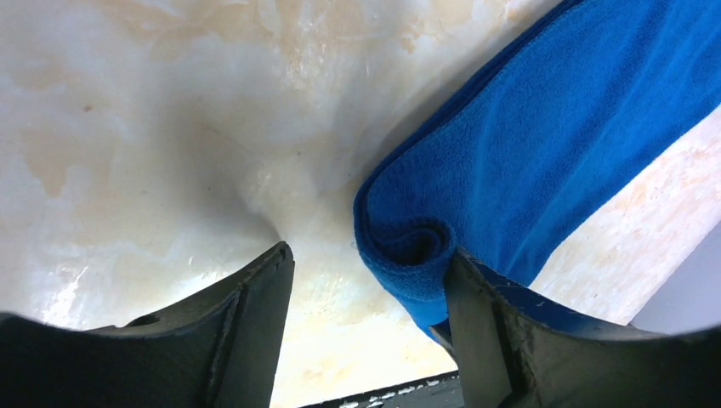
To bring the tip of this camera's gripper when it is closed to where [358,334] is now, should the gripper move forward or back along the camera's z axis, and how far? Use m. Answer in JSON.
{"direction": "forward", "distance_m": 0.069}

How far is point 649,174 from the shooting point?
0.32 metres

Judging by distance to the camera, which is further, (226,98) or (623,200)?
(623,200)

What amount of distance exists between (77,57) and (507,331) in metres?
0.12

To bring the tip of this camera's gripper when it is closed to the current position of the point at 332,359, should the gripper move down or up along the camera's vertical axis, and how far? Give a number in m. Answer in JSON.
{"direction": "down", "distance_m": 0.074}

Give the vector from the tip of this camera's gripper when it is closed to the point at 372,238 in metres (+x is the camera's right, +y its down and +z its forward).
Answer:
(0.003, -0.005, 0.003)

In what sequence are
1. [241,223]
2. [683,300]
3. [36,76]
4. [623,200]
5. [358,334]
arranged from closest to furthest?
1. [36,76]
2. [241,223]
3. [358,334]
4. [623,200]
5. [683,300]

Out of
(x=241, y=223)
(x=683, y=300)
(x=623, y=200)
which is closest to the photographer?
(x=241, y=223)

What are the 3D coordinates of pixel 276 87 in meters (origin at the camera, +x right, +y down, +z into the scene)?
(-0.029, -0.037, 0.117)

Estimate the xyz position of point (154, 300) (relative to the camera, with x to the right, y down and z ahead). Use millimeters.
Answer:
(-80, 36, 136)

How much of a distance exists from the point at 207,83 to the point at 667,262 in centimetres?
67.0

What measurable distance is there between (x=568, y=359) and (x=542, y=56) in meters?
0.14

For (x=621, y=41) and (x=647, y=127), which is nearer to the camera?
(x=621, y=41)

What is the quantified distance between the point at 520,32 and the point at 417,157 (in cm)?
7.1

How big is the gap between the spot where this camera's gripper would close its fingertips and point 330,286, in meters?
0.04

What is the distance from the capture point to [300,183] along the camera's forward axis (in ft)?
0.47

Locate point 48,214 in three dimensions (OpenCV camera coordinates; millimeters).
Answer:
(-91, 3, 104)

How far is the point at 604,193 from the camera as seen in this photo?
24.3 cm

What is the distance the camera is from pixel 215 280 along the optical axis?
14.6 cm

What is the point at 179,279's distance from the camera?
0.14m

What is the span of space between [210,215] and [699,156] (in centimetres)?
45.2

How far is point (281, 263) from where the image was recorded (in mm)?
127

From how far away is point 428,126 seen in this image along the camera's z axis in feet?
0.50

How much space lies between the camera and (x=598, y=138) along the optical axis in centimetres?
20.1

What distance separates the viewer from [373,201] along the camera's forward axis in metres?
0.15

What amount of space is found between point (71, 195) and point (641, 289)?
68.5cm

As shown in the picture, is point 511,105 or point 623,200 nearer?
point 511,105
